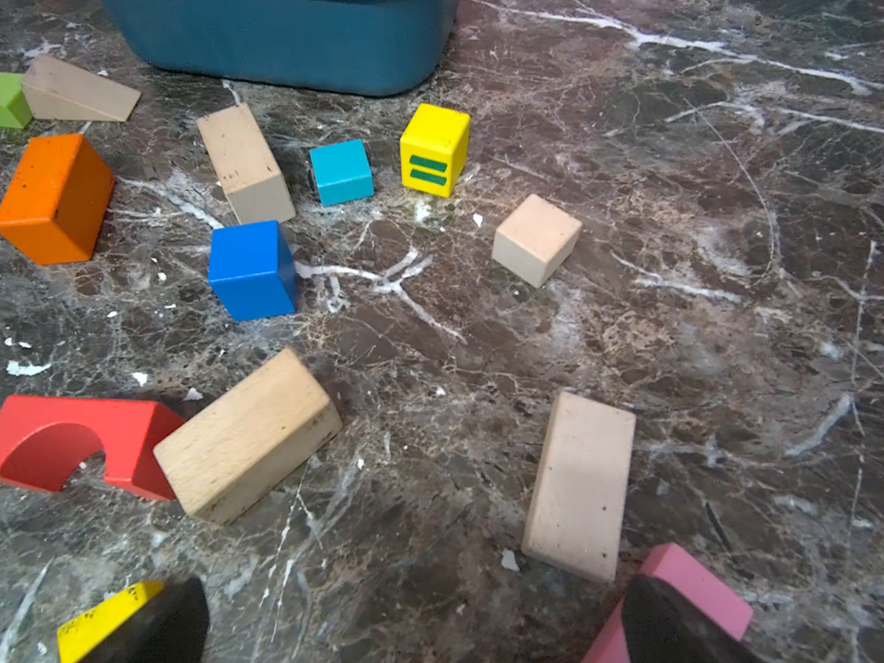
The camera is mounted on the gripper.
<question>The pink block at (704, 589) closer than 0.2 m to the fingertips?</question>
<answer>Yes</answer>
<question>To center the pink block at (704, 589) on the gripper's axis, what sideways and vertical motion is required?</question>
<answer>Right 0.097 m, down 0.037 m</answer>
